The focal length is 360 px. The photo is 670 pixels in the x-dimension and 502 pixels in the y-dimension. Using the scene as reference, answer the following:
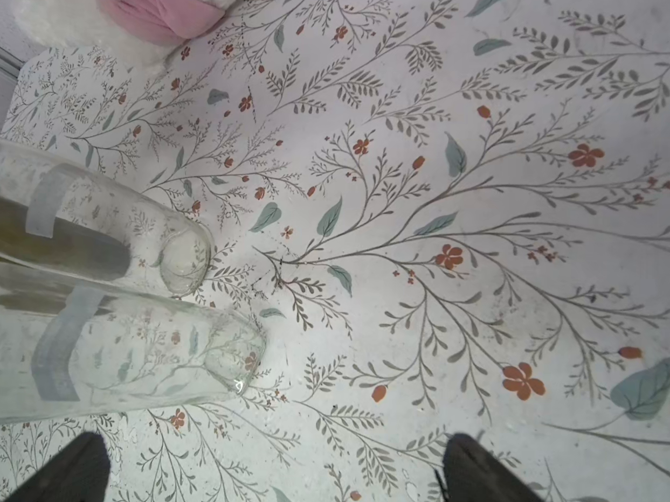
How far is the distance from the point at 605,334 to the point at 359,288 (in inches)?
5.29

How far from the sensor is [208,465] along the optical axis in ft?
0.912

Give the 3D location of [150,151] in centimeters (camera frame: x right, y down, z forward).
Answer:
(-22.4, -11.3, 40.8)

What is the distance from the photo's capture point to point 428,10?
1.009ft

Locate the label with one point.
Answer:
[61,351]

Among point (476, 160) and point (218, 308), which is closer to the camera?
point (476, 160)

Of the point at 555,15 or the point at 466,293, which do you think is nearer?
the point at 466,293

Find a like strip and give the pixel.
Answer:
[42,202]

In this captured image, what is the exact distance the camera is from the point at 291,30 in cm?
36.2

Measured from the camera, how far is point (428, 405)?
0.774ft

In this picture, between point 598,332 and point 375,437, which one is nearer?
point 598,332

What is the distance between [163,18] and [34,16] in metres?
0.177

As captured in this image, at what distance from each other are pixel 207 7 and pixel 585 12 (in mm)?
322

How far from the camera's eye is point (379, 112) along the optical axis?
0.300 meters

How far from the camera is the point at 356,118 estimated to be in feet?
1.009

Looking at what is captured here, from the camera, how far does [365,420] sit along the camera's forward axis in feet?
0.808

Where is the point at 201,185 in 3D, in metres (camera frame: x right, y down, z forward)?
(-0.141, -0.064, 0.359)

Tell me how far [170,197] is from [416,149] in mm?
257

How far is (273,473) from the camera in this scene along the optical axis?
0.259 meters
